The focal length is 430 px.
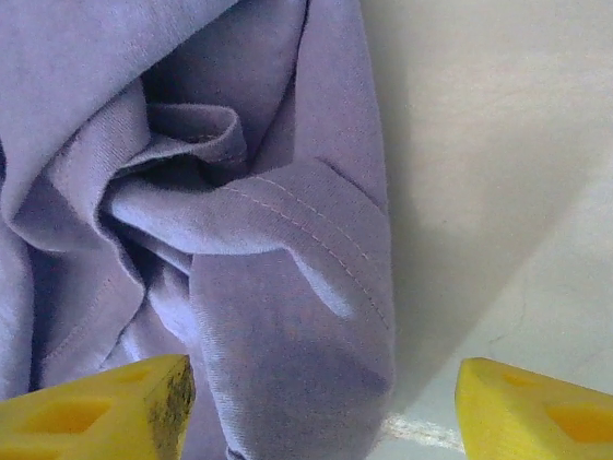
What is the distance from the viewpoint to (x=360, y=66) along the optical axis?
0.334ft

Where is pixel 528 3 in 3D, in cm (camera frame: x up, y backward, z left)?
(5.7, -10.5, -5.6)

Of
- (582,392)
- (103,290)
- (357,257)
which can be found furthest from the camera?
(103,290)

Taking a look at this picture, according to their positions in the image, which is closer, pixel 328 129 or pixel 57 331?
pixel 328 129

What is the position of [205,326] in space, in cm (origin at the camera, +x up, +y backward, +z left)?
(-2.2, -9.8, 2.3)

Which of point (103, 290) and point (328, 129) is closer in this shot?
point (328, 129)

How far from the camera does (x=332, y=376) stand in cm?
9.9

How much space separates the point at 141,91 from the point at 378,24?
0.068 metres

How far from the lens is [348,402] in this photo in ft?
0.329

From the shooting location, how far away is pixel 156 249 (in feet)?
0.417

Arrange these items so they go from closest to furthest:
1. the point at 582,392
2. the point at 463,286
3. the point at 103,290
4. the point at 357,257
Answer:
the point at 582,392, the point at 357,257, the point at 463,286, the point at 103,290

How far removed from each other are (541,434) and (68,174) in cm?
12.2

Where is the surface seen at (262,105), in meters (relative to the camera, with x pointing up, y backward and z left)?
(0.034, -0.116, 0.012)

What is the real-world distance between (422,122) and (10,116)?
0.114 metres

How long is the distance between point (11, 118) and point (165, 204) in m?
0.054

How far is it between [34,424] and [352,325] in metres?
0.061

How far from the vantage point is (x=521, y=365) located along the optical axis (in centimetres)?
11.7

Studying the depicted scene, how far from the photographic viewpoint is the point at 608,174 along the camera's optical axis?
10.2cm

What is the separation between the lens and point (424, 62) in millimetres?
117

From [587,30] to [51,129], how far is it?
136mm

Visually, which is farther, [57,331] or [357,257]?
[57,331]

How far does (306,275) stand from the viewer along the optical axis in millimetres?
95

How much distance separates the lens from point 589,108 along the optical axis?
102 millimetres
